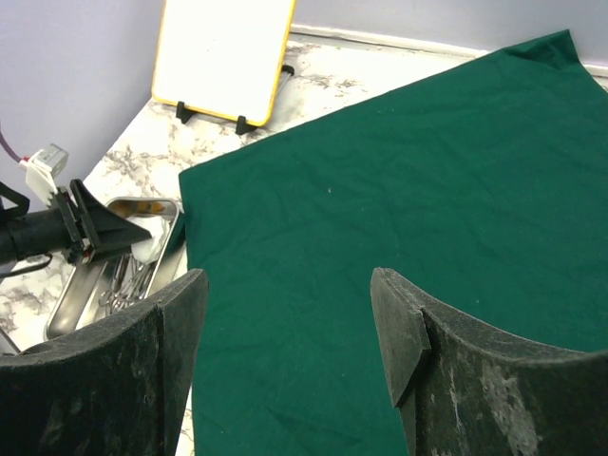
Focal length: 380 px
distance from camera to point x=378, y=322? A rough figure will do. Tell me briefly. About 0.14 meters.
distance from camera to point x=533, y=31? A rough figure will do. Tell me briefly. About 0.50 meters.
distance from camera to point x=429, y=397? A rough figure will do. Tell me briefly. About 0.08 meters.
distance from camera to point x=259, y=62? A rough figure will do. Tell me briefly. About 0.58 meters.
